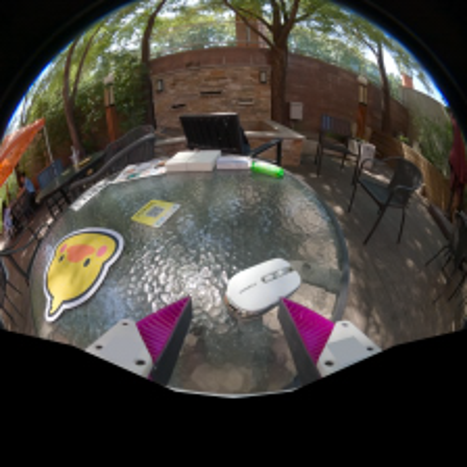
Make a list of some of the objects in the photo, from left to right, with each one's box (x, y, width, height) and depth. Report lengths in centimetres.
1. black metal chair: [69, 125, 87, 75]; 75.3 cm
2. white box: [165, 152, 29, 21]; 50.8 cm
3. black metal chair: [179, 113, 102, 54]; 92.2 cm
4. white box: [186, 150, 35, 21]; 50.7 cm
5. white box: [217, 156, 35, 13]; 51.6 cm
6. white computer mouse: [225, 259, 75, 58]; 20.4 cm
7. green bottle: [250, 161, 34, 16]; 48.6 cm
8. black metal chair: [315, 115, 44, 62]; 209.2 cm
9. white box: [317, 321, 65, 56]; 7.0 cm

